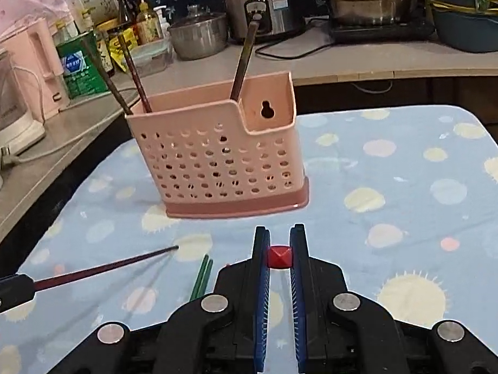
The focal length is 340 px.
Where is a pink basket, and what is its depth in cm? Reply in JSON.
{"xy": [220, 158], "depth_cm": 36.0}
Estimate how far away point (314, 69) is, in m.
0.707
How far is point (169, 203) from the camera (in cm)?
41.1
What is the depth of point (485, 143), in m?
0.428
